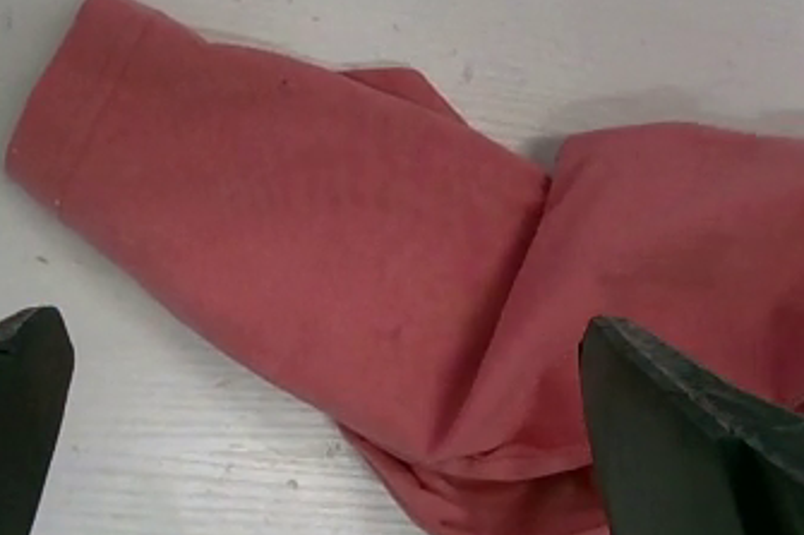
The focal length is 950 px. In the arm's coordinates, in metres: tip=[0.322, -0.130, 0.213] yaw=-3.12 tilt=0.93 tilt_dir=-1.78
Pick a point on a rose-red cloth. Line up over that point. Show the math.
Rose-red cloth: pixel (315, 214)
Spot straight below the gripper: (194, 285)
Gap right in the picture ~ 0.041 m
Gap up in the picture ~ 0.023 m
Picture right, in the arm's axes = (cos(yaw), sin(yaw)) = (cos(-3.12), sin(-3.12)) = (-1.000, -0.022)
Picture up, in the arm's axes = (-sin(yaw), cos(yaw)) = (0.022, -1.000)
Move = gap right * picture right + gap up * picture up = 0.041 * (-1.000, -0.022) + 0.023 * (0.022, -1.000) = (-0.040, -0.024) m
New position = tip + move = (0.322, -0.130) + (-0.040, -0.024) = (0.282, -0.154) m
Distance to move = sqrt((-0.040)**2 + (-0.024)**2) = 0.047 m
Lined up to begin with (within 0.02 m)? 0.047 >= 0.02, so no
